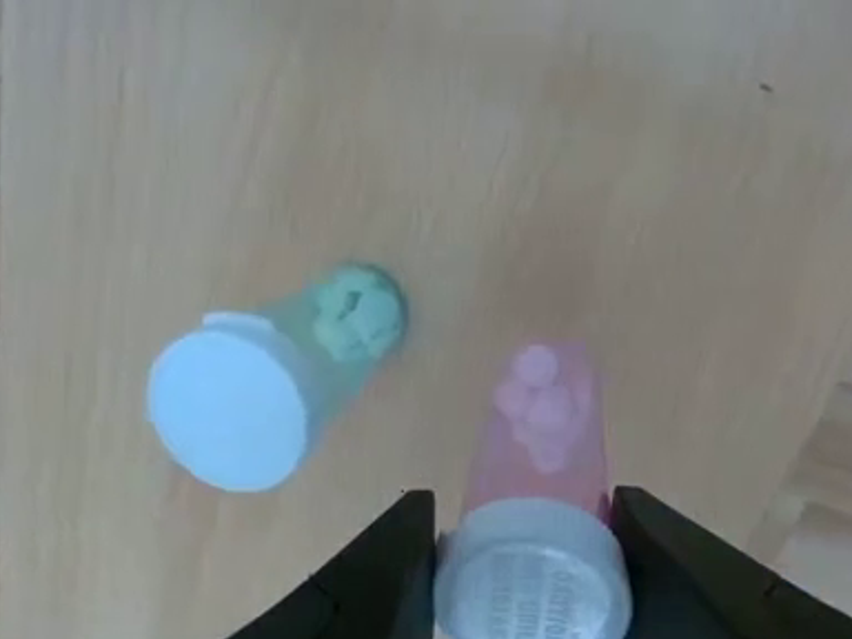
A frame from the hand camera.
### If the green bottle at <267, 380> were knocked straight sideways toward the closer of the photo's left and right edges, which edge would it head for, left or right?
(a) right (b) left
b

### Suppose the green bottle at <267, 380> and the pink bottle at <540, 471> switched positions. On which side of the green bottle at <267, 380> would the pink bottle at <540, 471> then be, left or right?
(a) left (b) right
a

